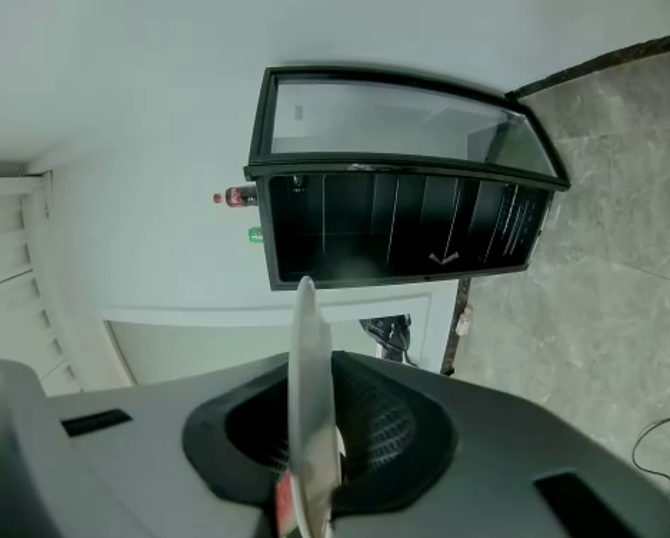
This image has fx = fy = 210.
The range from the camera to pixel (x=389, y=123) is 27.6 inches.
The range from the camera to pixel (x=326, y=201) is 32.5 inches.
From where the picture was taken, pixel (x=489, y=306) is about 42.0 inches away.
In camera coordinates, pixel (x=487, y=110) has a depth of 25.5 inches.
The distance from the camera to pixel (x=227, y=196) is 23.1 inches.
Pixel (x=205, y=367) lies at roughly 50.2 inches from the camera.
Pixel (x=450, y=355) is at a depth of 54.0 inches.
